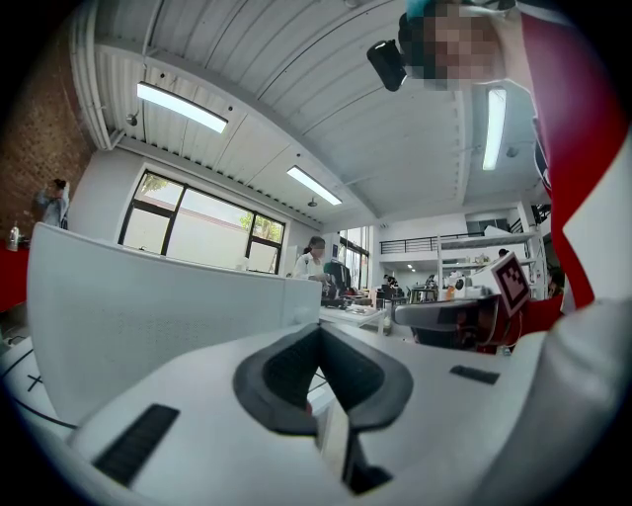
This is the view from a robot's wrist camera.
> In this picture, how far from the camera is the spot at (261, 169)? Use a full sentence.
The distance from the camera to the spot at (261, 169) is 2.39 m.
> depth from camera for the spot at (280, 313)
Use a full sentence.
The estimated depth of the spot at (280, 313) from the camera is 0.23 m.
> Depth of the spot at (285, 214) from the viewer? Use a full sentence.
Along the camera's viewing axis, the spot at (285, 214) is 3.77 m out.
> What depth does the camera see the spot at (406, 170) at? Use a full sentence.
The camera is separated from the spot at (406, 170) by 2.04 m.
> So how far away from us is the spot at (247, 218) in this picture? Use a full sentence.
The picture puts the spot at (247, 218) at a depth of 3.24 m.
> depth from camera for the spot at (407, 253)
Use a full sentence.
The camera sees the spot at (407, 253) at a depth of 4.63 m.
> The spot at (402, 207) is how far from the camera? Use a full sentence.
Relative to the camera, the spot at (402, 207) sits at a depth of 3.12 m.
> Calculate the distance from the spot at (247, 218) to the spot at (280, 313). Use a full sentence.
The spot at (280, 313) lies at a distance from the spot at (247, 218) of about 3.51 m.
